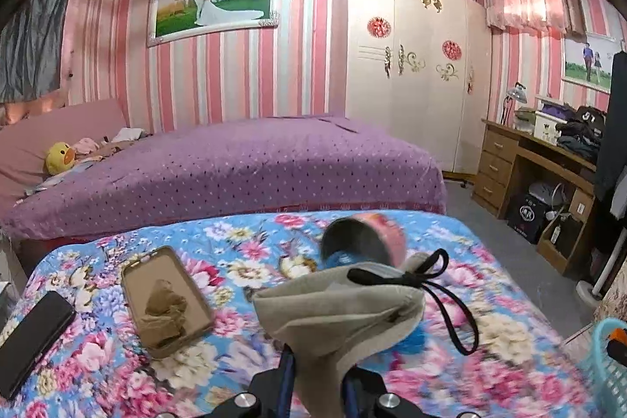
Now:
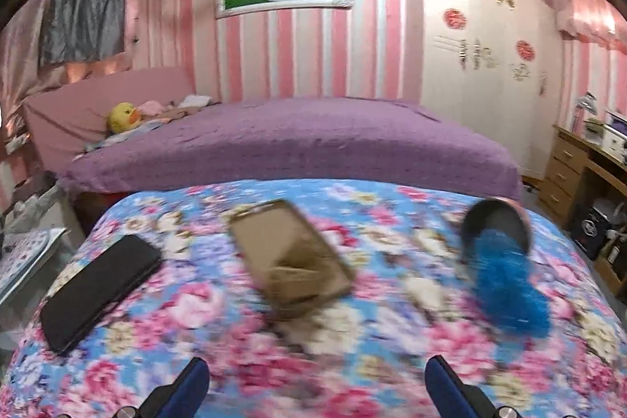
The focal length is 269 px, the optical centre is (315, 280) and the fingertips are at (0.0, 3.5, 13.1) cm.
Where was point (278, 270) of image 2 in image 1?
[142, 319]
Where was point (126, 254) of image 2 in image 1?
[47, 311]
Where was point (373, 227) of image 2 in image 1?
[240, 263]
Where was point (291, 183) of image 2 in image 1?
[179, 226]
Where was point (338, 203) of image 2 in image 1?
[214, 243]
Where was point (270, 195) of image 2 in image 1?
[158, 242]
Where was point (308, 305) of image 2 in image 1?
[176, 345]
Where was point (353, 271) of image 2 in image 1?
[214, 310]
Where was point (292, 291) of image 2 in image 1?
[148, 337]
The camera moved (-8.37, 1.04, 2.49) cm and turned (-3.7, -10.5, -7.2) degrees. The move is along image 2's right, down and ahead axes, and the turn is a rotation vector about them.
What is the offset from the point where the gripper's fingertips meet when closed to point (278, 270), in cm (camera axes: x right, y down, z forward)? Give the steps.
In image 1: (142, 319)
Lens distortion: too large to triangulate
Estimated depth ~ 18.5 cm
Right of the camera = (x - centre x) * depth / focal length = (278 - 315) * 18.5 / 269 = -2.5 cm
Down from the camera = (y - centre y) * depth / focal length = (270 - 280) * 18.5 / 269 = -0.7 cm
From the fingertips = (right, down, depth) - fingertips = (-2.5, -0.7, 18.5) - (0.0, 3.5, 13.1) = (-2.5, -4.2, 5.4) cm
Would closing now pinch that exact spot? no
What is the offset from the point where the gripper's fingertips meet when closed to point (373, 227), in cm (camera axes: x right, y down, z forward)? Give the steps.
In image 1: (240, 263)
Lens distortion: small
Without the rotation = (240, 263) rotated by (3.7, 10.5, 7.2) degrees = (294, 240)
Parallax in x = 294 - 373 = -79 px
Pixels from centre = 294 - 315 = -21 px
Depth = (focal length * move right - pixels from centre * move ahead) / parallax = (269 * (-8.37) - (-21) * 2.49) / (-79) = (-2251.53 - (-52.29)) / (-79) = -2199.24 / (-79) = 27.8 cm
Right of the camera ~ 6.2 cm
Down from the camera ~ -5.6 cm
From the fingertips = (right, down, depth) - fingertips = (6.2, -5.6, 27.8) - (0.0, 3.5, 13.1) = (6.2, -9.1, 14.7) cm
Would closing now pinch that exact spot? no
